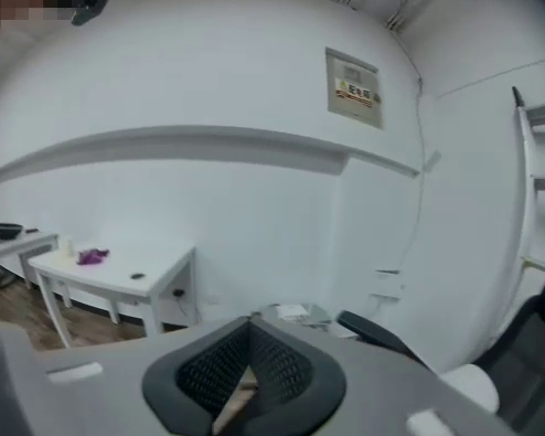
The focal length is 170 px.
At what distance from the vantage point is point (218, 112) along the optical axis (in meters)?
0.805

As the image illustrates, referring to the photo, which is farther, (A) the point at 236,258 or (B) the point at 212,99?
(A) the point at 236,258

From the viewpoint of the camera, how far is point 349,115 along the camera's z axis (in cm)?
94.3

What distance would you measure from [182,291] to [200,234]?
438 millimetres

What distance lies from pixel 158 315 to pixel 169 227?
1.987ft

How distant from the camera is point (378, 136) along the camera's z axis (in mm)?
972

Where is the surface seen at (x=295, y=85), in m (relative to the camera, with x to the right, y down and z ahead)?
(0.149, -0.775, 0.862)

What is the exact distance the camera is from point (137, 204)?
89.8cm

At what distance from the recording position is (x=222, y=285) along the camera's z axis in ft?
3.395

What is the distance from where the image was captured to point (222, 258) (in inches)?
40.21

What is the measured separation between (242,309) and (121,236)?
3.349 feet

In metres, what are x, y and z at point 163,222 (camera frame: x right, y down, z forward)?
(-0.696, 0.016, 0.939)

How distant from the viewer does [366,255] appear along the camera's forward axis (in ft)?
3.600

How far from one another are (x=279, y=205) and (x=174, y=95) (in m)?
0.911

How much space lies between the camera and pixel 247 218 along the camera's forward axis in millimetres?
1025

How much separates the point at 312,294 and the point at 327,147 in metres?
1.000

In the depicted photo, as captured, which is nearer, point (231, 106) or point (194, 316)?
point (231, 106)

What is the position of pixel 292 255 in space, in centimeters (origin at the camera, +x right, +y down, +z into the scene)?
(13.9, 24.8, 109.6)

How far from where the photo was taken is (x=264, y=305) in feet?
3.570

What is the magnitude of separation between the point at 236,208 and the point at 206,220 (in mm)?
202

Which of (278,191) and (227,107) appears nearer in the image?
(227,107)
